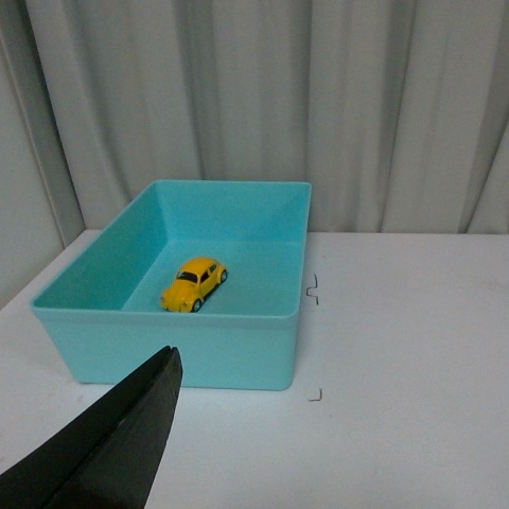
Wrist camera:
What's the distance between the gripper's fingertips and the toy at (202, 275)?
43.2 centimetres

